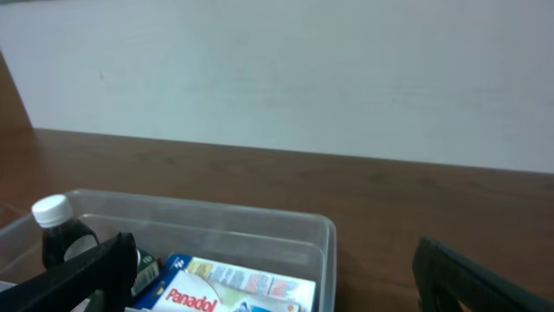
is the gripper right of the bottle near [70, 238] Yep.
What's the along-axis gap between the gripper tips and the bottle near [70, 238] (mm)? 147
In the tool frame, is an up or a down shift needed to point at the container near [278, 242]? down
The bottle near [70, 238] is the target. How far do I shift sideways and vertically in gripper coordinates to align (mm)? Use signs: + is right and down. (-207, 122)
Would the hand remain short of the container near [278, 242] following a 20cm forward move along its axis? Nope.
